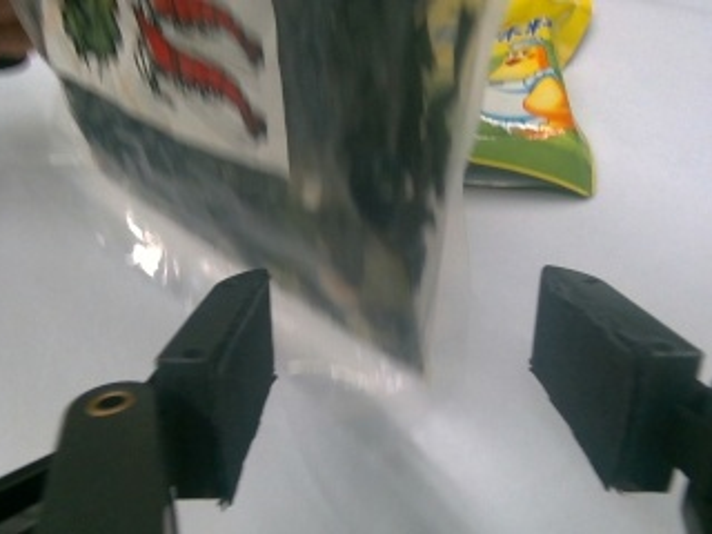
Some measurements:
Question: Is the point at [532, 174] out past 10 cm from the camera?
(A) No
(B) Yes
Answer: B

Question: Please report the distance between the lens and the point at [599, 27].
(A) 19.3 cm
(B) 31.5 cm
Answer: B

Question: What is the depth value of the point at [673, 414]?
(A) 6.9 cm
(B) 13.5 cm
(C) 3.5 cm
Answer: A

